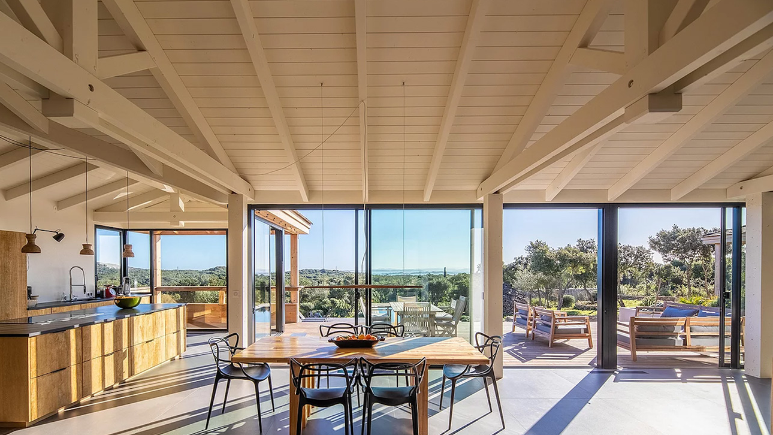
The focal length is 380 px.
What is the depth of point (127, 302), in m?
5.562
